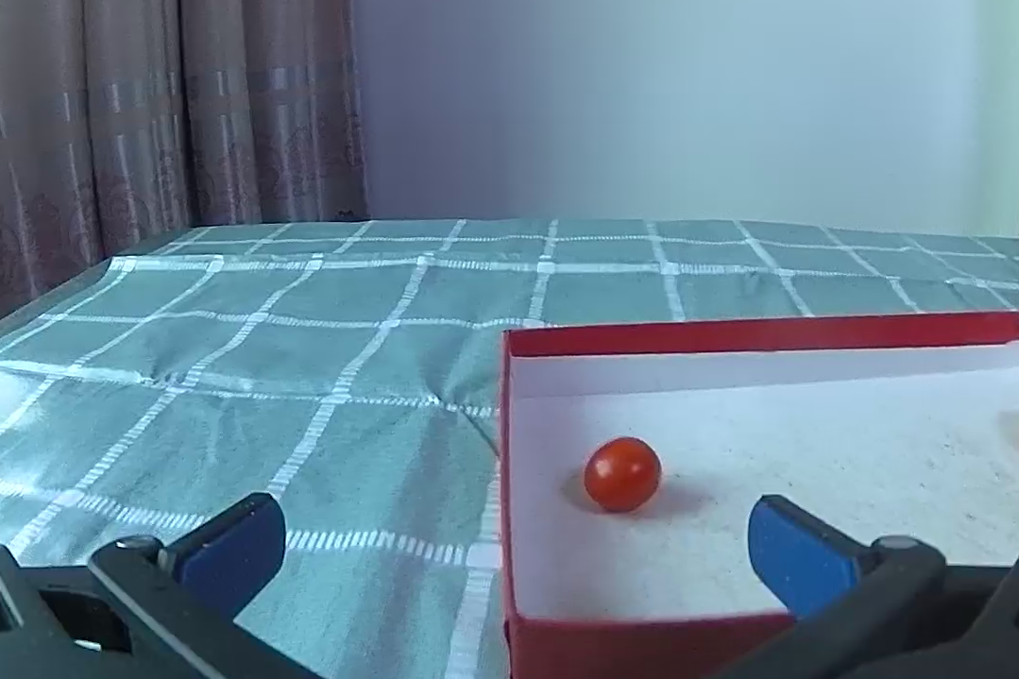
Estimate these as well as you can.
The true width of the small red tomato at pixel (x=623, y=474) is 1 inch.
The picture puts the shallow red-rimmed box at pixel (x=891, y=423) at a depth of 12 inches.
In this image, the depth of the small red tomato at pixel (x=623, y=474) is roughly 10 inches.
